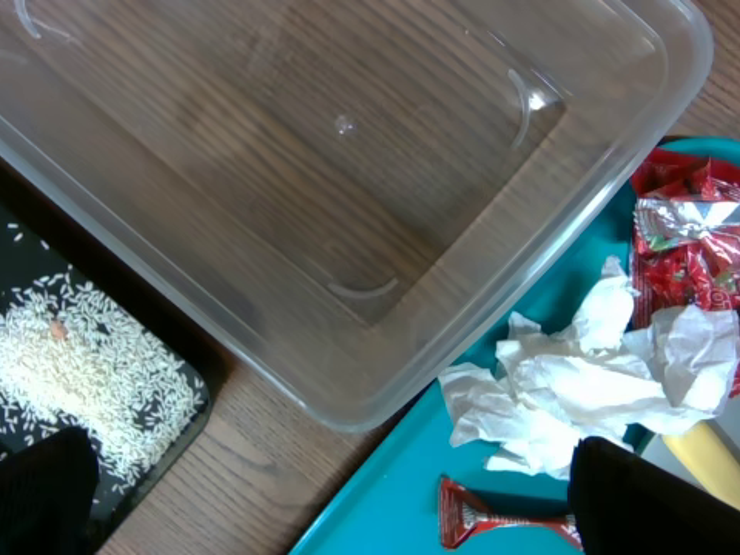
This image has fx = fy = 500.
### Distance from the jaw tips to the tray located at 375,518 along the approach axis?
approximately 5.3 inches

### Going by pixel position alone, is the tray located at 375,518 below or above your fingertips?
below

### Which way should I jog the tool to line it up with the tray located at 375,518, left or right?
right

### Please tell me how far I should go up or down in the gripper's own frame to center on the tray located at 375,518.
down: 7.4 inches

